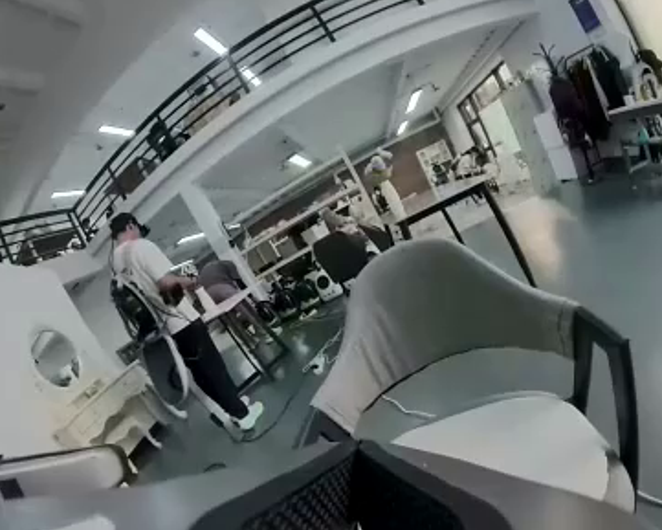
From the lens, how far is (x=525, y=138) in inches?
135.02

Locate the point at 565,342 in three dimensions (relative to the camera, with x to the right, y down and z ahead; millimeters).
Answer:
(367, 111, 332)

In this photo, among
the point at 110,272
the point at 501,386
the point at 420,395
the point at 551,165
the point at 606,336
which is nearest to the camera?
the point at 606,336

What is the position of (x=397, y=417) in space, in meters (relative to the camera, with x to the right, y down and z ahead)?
(0.284, 0.674, 1.087)

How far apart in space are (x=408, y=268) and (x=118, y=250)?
1926mm

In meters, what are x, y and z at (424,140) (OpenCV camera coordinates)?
(1.776, -2.509, 5.147)

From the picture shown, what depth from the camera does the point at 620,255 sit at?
1.144 meters

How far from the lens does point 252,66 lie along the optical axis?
11.057 ft

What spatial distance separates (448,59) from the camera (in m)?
3.689

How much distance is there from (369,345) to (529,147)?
4.481 m

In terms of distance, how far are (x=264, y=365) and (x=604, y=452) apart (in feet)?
8.397

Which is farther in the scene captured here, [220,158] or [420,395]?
[220,158]

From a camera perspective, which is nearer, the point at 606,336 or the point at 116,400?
the point at 606,336

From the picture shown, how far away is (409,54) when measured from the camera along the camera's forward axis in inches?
120.60

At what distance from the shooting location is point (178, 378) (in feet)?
5.600

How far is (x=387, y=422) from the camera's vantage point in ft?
3.563

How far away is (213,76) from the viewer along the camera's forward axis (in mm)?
3507

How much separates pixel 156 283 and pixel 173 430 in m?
1.789

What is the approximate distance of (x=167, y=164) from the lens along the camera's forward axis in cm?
369.1

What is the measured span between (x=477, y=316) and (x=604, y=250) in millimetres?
1670

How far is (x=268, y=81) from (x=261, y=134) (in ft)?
2.406

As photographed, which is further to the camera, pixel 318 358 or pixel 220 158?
pixel 220 158

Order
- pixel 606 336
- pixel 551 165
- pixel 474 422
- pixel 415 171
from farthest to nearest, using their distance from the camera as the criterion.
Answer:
pixel 415 171 → pixel 551 165 → pixel 474 422 → pixel 606 336
